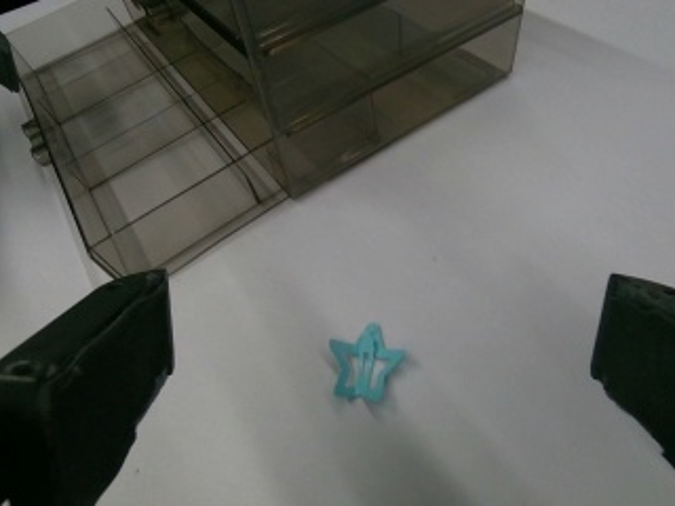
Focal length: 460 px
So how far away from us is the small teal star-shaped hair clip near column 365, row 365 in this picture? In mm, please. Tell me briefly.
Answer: 153 millimeters from the camera.
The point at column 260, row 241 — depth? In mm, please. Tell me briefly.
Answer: Roughly 194 millimeters.
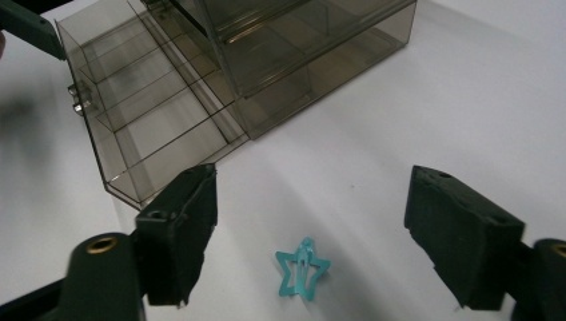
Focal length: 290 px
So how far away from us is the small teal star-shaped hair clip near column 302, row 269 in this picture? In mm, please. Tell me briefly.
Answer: 134 millimeters from the camera.
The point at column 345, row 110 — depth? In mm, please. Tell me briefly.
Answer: Roughly 184 millimeters.
